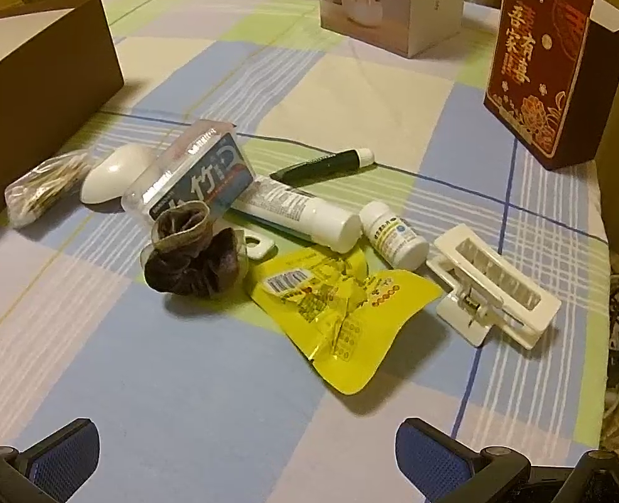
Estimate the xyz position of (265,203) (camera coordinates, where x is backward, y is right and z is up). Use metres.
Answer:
(-0.323, -0.030, 0.034)

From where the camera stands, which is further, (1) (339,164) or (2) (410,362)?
(1) (339,164)

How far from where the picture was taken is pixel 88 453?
0.331 feet

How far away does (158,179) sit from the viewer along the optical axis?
0.281m

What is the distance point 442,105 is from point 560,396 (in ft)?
0.987

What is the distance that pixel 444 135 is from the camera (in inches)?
16.00

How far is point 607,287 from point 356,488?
0.240 m

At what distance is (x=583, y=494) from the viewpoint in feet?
0.224

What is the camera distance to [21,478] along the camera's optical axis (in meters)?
0.064

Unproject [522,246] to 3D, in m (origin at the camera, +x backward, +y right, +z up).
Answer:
(-0.324, 0.161, 0.007)

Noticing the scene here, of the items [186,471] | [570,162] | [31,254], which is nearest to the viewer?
[186,471]

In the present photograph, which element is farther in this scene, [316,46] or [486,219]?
[316,46]

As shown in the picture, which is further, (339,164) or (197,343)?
(339,164)

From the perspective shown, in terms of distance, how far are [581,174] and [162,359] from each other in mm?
390

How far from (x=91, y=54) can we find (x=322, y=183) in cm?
28.2

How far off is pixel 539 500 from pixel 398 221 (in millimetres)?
234

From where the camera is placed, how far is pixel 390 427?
0.782 feet

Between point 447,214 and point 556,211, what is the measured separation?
0.102m

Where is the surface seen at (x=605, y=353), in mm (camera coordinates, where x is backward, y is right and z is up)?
(-265, 205, -61)

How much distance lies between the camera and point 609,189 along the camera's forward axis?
0.762m

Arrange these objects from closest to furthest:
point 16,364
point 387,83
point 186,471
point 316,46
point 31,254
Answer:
point 186,471 → point 16,364 → point 31,254 → point 387,83 → point 316,46

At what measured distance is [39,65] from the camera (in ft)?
1.146

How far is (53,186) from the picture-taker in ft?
1.087
